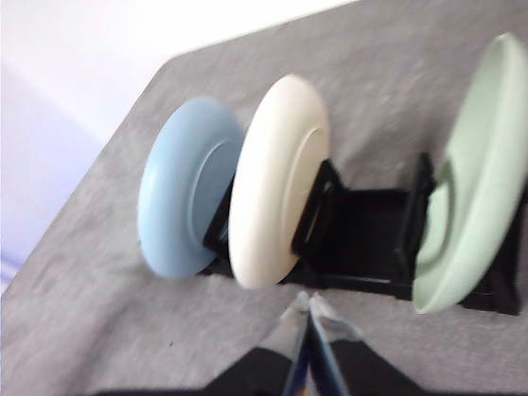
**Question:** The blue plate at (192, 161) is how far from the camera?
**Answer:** About 40.5 centimeters from the camera.

